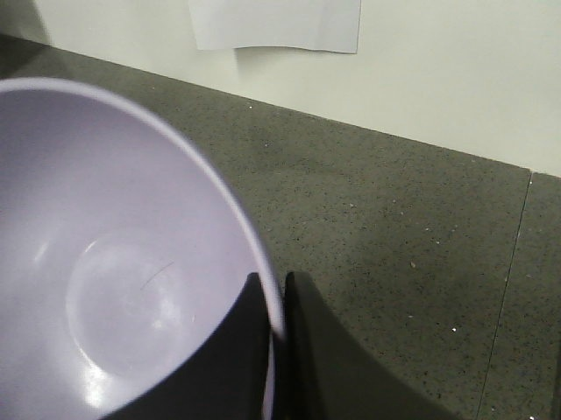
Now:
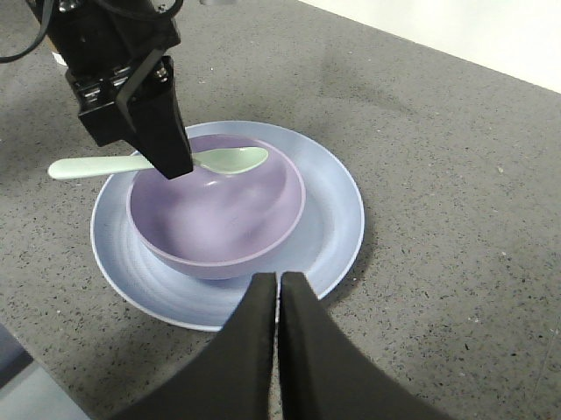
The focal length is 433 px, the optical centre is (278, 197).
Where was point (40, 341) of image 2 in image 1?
out of view
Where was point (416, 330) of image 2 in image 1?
out of view
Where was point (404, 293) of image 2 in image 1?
out of view
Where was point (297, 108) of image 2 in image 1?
hidden
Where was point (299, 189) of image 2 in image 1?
hidden
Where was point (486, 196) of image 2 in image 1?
[401, 295]
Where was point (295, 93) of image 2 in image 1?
hidden
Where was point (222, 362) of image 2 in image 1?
on the gripper
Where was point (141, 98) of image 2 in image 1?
moved
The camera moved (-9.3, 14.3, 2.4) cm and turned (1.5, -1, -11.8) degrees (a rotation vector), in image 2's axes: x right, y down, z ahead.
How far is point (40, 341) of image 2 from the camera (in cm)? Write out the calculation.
Match in image 1: out of view, so can't triangulate
Depth by eye: about 31.9 cm
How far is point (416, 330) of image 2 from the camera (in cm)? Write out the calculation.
Match in image 1: out of view, so can't triangulate
Depth by eye: about 33.4 cm
